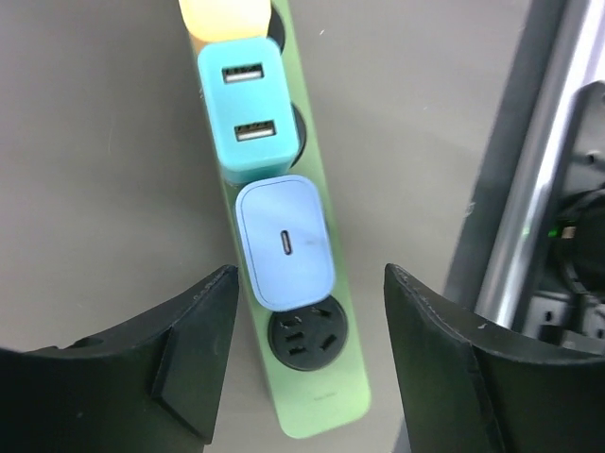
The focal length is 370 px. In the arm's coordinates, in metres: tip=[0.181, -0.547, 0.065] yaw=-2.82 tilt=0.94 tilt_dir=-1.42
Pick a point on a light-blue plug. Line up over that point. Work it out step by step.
Light-blue plug: pixel (283, 241)
Going straight down, the gripper lands at: (309, 274)
Error right in the picture ≈ -0.015 m
Error up in the picture ≈ 0.013 m
Picture right, in the arm's axes = (cos(yaw), sin(yaw)) = (cos(-2.82), sin(-2.82)) = (-0.949, -0.316)
Picture up, in the arm's axes = (-sin(yaw), cos(yaw)) = (0.316, -0.949)
Move = error right * picture right + error up * picture up = -0.015 * (-0.949, -0.316) + 0.013 * (0.316, -0.949) = (0.018, -0.008) m
New position = tip + move = (0.181, -0.547) + (0.018, -0.008) = (0.199, -0.555) m
Distance to move = sqrt(0.018^2 + (-0.008)^2) = 0.01970 m
Lined up before the move (within 0.02 m)? 0.01970 < 0.02, so yes
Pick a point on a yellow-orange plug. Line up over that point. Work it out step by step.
Yellow-orange plug: pixel (227, 14)
Going straight down, the gripper lands at: (309, 274)
Error right in the picture ≈ -0.033 m
Error up in the picture ≈ 0.083 m
Picture right, in the arm's axes = (cos(yaw), sin(yaw)) = (cos(-2.82), sin(-2.82)) = (-0.949, -0.316)
Picture up, in the arm's axes = (-sin(yaw), cos(yaw)) = (0.316, -0.949)
Move = error right * picture right + error up * picture up = -0.033 * (-0.949, -0.316) + 0.083 * (0.316, -0.949) = (0.058, -0.068) m
New position = tip + move = (0.181, -0.547) + (0.058, -0.068) = (0.239, -0.615) m
Distance to move = sqrt(0.058^2 + (-0.068)^2) = 0.089 m
Lined up before the move (within 0.02 m)? 0.089 >= 0.02, so no
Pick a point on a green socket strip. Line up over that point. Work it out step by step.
Green socket strip: pixel (319, 402)
Going straight down, the gripper lands at: (309, 274)
Error right in the picture ≈ 0.010 m
Error up in the picture ≈ -0.061 m
Picture right, in the arm's axes = (cos(yaw), sin(yaw)) = (cos(-2.82), sin(-2.82)) = (-0.949, -0.316)
Picture up, in the arm's axes = (-sin(yaw), cos(yaw)) = (0.316, -0.949)
Move = error right * picture right + error up * picture up = 0.010 * (-0.949, -0.316) + (-0.061) * (0.316, -0.949) = (-0.029, 0.055) m
New position = tip + move = (0.181, -0.547) + (-0.029, 0.055) = (0.152, -0.492) m
Distance to move = sqrt((-0.029)^2 + 0.055^2) = 0.062 m
Lined up before the move (within 0.02 m)? 0.062 >= 0.02, so no
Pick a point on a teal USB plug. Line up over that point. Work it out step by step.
Teal USB plug: pixel (248, 113)
Going straight down, the gripper lands at: (309, 274)
Error right in the picture ≈ -0.026 m
Error up in the picture ≈ 0.052 m
Picture right, in the arm's axes = (cos(yaw), sin(yaw)) = (cos(-2.82), sin(-2.82)) = (-0.949, -0.316)
Picture up, in the arm's axes = (-sin(yaw), cos(yaw)) = (0.316, -0.949)
Move = error right * picture right + error up * picture up = -0.026 * (-0.949, -0.316) + 0.052 * (0.316, -0.949) = (0.041, -0.041) m
New position = tip + move = (0.181, -0.547) + (0.041, -0.041) = (0.222, -0.588) m
Distance to move = sqrt(0.041^2 + (-0.041)^2) = 0.058 m
Lined up before the move (within 0.02 m)? 0.058 >= 0.02, so no
